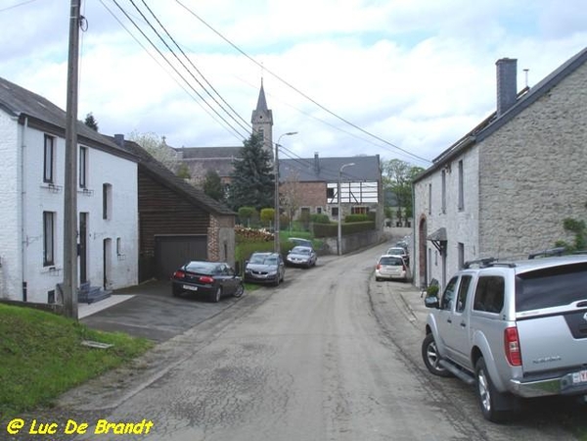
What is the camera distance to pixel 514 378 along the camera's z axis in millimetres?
6652

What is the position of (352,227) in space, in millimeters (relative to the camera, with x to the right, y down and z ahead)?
(6141, 761, 66562)

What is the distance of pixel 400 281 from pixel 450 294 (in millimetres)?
27127

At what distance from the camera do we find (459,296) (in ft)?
29.2

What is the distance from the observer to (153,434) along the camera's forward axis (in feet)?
22.2

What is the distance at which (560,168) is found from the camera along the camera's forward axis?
1766 cm

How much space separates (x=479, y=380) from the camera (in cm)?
762

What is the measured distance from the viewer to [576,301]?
6.69 meters

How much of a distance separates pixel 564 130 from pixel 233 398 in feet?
43.3

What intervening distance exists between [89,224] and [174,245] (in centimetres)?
839

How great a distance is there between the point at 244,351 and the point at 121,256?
566 inches

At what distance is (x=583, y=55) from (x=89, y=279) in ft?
56.6

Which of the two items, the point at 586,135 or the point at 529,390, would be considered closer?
the point at 529,390

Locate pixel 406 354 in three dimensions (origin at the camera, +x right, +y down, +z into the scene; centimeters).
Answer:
(232, 274, 1316)

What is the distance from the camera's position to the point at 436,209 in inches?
1023

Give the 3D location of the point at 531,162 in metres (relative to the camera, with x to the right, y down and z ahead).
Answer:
(6.59, -1.61, 17.75)

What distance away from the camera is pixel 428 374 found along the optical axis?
10.6 meters

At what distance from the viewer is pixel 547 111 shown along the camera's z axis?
17.7 m

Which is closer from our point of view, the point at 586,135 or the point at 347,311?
the point at 586,135

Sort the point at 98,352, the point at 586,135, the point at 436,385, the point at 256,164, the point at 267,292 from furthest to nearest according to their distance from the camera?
the point at 256,164 > the point at 267,292 > the point at 586,135 > the point at 98,352 > the point at 436,385

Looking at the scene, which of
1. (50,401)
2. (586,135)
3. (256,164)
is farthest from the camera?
(256,164)

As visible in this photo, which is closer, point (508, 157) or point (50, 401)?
point (50, 401)

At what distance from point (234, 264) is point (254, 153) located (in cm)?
3114
